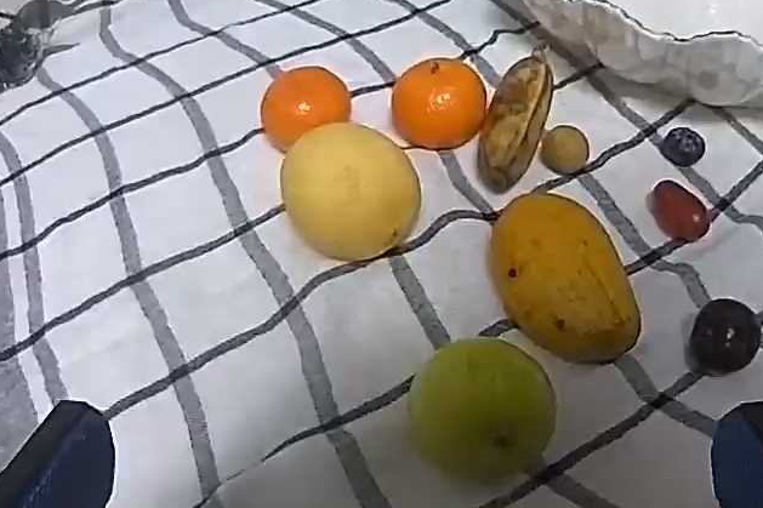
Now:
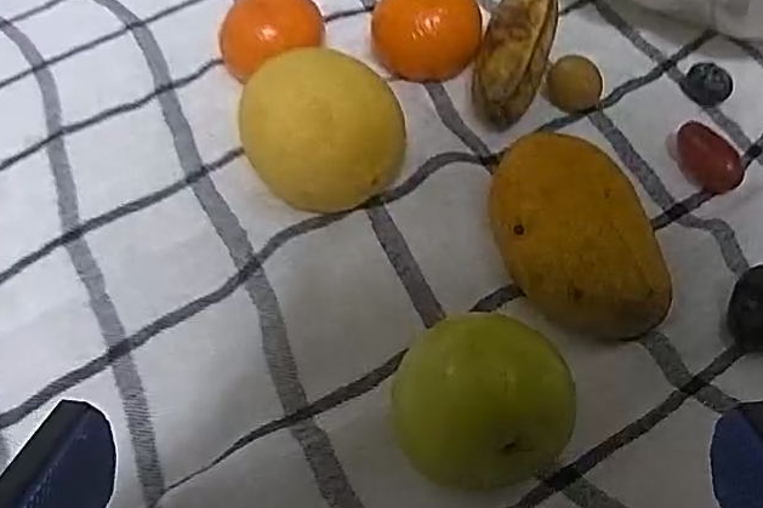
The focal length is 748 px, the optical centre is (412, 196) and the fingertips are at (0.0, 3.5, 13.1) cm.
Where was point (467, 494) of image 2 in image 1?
[468, 482]
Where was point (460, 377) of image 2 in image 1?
[460, 385]
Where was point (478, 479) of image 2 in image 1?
[475, 468]
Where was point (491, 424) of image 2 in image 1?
[485, 423]
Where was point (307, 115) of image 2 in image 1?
[338, 179]
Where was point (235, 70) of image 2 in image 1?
[276, 140]
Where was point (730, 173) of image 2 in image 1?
[698, 224]
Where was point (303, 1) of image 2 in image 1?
[332, 79]
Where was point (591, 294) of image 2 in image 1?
[571, 324]
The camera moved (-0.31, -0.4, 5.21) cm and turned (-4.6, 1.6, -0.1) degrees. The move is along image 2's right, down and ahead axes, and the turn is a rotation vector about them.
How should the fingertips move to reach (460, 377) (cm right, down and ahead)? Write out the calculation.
In image 1: (460, 385)
Lens distortion: small
With the camera's turn undone = (460, 385) rotated by (4.6, -1.6, 0.1) degrees = (438, 322)
Disparity in y = 322 − 377 = -55 px
Pixels from centre = 322 − 196 = 126 px
Depth = (focal length × move down − pixels from centre × move ahead) ÷ disparity = (748 × (-0.4) − 126 × 5.21) ÷ (-55) = (-299.2 − 656.46) ÷ (-55) = -955.66 ÷ (-55) = 17.4 cm
Right of the camera = (x − centre x) × depth ÷ focal length = (460 − 412) × 17.4 ÷ 748 = 1.1 cm
Down from the camera = (y − centre y) × depth ÷ focal length = (377 − 196) × 17.4 ÷ 748 = 4.2 cm
From the fingertips = (right, down, depth) − fingertips = (1.1, 4.2, 17.4) − (0.0, 3.5, 13.1) = (1.1, 0.7, 4.3) cm
Between the fingers? no
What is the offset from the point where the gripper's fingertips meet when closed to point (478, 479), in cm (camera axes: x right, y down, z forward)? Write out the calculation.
In image 1: (475, 468)
Lens distortion: large, but it has little effect on this depth
With the camera's turn undone = (475, 468) rotated by (4.6, -1.6, 0.1) degrees = (452, 401)
Disparity in y = 401 − 479 = -78 px
Pixels from centre = 401 − 196 = 205 px
Depth = (focal length × move down − pixels from centre × move ahead) ÷ disparity = (748 × (-0.4) − 205 × 5.21) ÷ (-78) = (-299.2 − 1068.05) ÷ (-78) = -1367.25 ÷ (-78) = 17.5 cm
Right of the camera ≈ 1.6 cm
Down from the camera ≈ 7.0 cm
From the fingertips = (right, down, depth) − fingertips = (1.6, 7.0, 17.5) − (0.0, 3.5, 13.1) = (1.6, 3.5, 4.4) cm
Between the fingers? no
